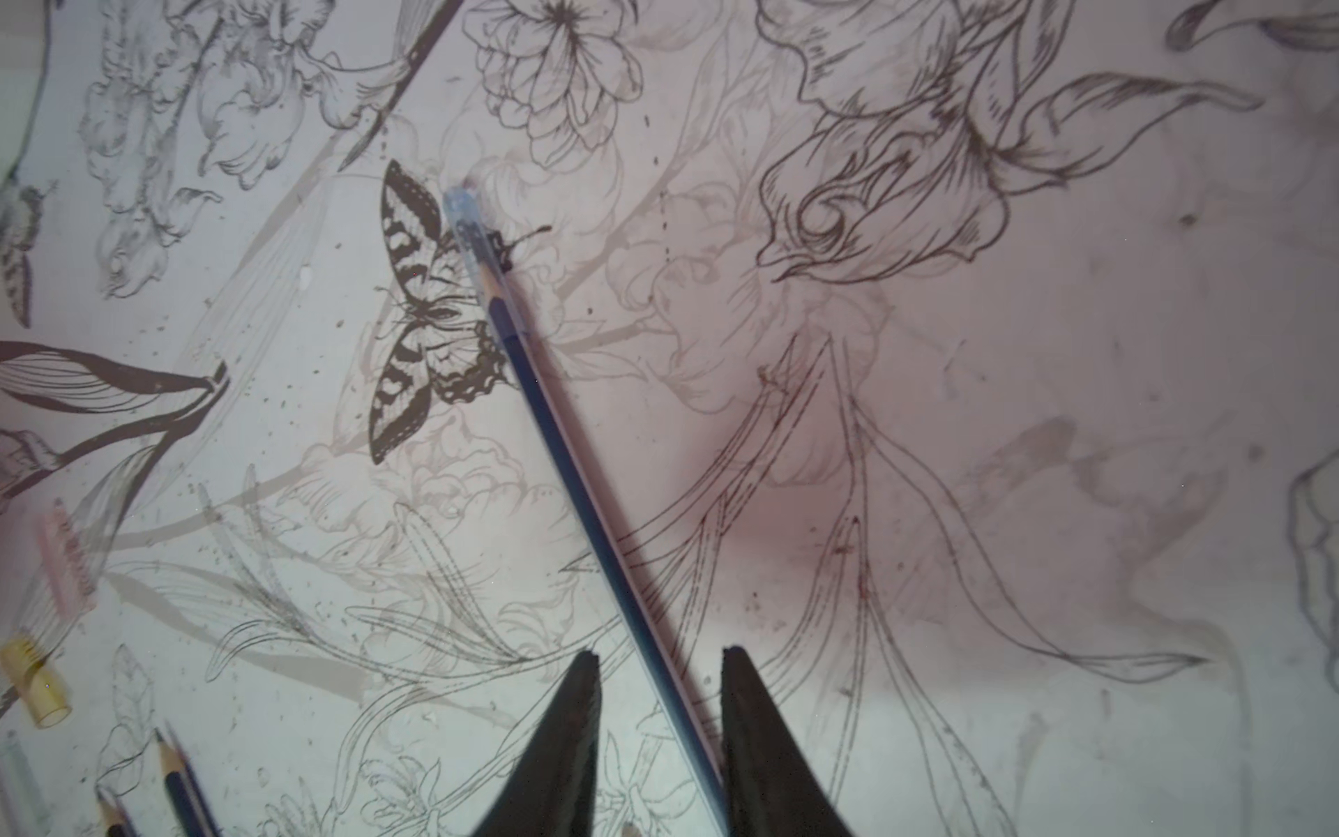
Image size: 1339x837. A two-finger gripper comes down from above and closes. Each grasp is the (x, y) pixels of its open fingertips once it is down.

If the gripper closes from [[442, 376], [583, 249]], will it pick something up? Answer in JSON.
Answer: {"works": true}

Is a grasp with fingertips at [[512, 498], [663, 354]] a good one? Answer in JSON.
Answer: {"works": false, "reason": "misses"}

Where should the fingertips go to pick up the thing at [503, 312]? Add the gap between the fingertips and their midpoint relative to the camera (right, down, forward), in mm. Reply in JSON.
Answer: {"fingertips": [[446, 386], [584, 242]], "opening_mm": 60, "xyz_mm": [-43, -25, 139]}

